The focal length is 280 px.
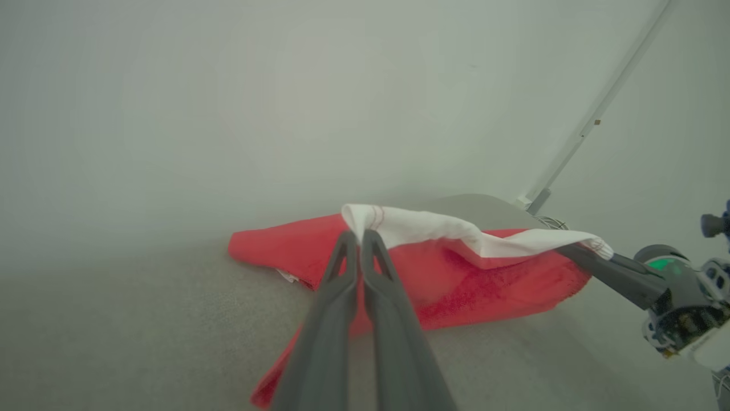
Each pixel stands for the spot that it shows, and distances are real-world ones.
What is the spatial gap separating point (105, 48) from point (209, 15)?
0.10 meters

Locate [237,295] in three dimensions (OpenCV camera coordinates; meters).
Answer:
(-0.119, 0.069, 0.259)

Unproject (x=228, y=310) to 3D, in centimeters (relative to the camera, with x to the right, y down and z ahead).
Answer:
(-12.0, 7.8, 24.4)

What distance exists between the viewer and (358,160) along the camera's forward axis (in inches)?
20.62

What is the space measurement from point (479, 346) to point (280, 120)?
37.8 cm

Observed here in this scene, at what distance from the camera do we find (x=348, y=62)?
1.328 feet

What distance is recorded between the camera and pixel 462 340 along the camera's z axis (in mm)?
287

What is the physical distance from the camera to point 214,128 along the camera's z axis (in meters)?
0.35

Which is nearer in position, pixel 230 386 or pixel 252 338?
pixel 230 386

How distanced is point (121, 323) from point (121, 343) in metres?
0.02

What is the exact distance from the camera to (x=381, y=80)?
0.45m

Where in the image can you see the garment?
(485,285)

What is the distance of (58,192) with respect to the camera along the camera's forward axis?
0.29 meters

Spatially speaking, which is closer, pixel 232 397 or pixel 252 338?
pixel 232 397

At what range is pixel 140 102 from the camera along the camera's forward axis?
288 millimetres

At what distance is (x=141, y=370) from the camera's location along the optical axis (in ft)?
0.61

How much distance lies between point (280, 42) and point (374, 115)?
192 mm
